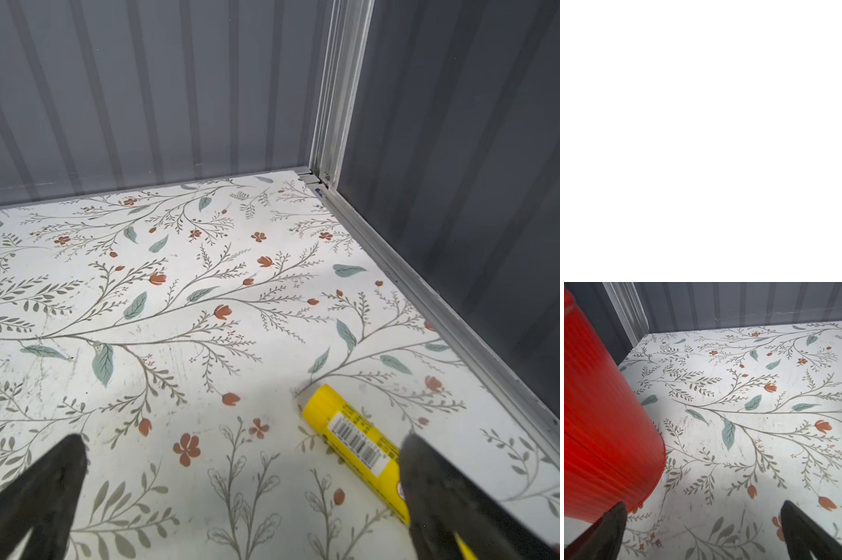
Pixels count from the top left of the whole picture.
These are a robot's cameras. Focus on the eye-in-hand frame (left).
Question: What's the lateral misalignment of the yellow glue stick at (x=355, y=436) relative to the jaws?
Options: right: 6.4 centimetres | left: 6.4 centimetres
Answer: right: 6.4 centimetres

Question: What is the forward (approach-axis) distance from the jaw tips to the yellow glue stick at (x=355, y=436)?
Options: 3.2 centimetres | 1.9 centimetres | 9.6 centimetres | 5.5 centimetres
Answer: 5.5 centimetres

